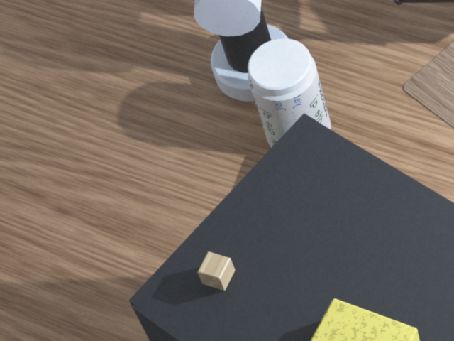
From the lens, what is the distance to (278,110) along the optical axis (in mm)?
1961

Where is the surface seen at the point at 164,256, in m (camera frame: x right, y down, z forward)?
(-0.078, 0.107, 2.007)

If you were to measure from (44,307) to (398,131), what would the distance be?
0.496 m

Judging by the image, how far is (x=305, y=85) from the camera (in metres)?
1.945

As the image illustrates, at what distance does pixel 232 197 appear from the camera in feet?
5.411

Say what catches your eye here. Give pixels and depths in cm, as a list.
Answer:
- cube (216,271): 157.5 cm

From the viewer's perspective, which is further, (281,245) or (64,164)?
(64,164)

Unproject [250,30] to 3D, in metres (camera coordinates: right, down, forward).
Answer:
(0.029, -0.174, 2.000)

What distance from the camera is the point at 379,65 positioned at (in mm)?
2104

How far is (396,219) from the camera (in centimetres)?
159.5

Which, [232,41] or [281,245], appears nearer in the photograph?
[281,245]

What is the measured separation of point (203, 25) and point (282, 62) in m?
0.120

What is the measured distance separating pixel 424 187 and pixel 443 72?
49.2cm

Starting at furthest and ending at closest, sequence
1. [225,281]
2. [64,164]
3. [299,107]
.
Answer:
[64,164] → [299,107] → [225,281]

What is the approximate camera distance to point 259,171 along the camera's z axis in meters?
1.660

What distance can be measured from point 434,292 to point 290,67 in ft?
1.587

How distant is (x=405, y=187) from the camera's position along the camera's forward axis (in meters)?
1.614

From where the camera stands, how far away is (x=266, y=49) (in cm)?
196.6
